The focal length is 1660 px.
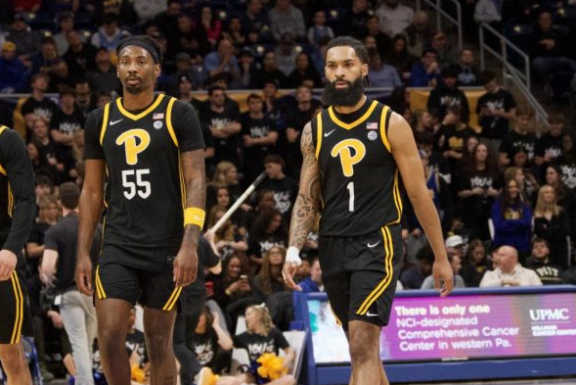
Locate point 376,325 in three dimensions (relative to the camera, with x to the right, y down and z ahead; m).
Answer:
(0.45, 0.67, 8.39)

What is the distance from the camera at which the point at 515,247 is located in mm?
20152

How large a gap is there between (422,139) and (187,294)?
268 inches

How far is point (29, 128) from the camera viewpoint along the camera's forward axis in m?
19.9

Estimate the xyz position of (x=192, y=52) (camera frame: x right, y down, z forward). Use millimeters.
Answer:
(-1330, -1943, 23028)

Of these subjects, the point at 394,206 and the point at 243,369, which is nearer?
the point at 394,206

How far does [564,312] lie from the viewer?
18804 mm

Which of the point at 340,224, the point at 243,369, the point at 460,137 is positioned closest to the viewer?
the point at 340,224

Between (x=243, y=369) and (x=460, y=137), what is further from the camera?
(x=460, y=137)

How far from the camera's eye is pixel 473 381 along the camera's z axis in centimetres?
1828

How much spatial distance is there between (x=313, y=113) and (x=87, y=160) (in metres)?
12.6

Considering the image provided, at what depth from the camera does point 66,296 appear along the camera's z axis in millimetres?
16064

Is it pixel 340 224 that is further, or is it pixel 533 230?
pixel 533 230

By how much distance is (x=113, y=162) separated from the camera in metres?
8.83

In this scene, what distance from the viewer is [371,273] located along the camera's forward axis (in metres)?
8.43

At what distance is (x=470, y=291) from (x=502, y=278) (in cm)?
62

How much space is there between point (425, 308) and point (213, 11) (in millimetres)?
7508

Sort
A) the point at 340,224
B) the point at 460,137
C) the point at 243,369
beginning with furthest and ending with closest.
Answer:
the point at 460,137 → the point at 243,369 → the point at 340,224

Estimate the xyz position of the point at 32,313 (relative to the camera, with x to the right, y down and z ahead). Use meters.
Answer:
(-2.72, 1.29, 17.79)

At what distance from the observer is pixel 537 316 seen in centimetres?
1865

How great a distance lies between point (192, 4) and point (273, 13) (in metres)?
1.18

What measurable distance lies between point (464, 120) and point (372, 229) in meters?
13.8

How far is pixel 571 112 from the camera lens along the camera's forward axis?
24675mm
